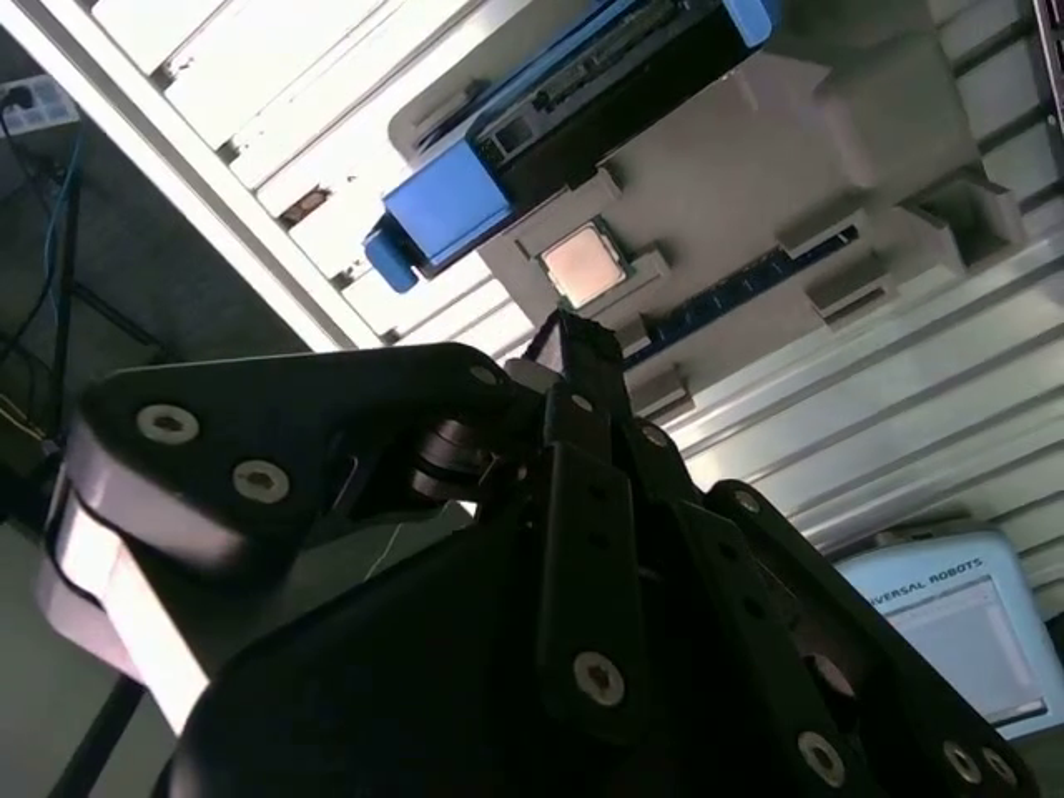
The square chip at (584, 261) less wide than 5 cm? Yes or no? Yes.
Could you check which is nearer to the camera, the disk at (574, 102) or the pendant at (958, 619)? The disk.
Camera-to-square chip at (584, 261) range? 32.0 cm.
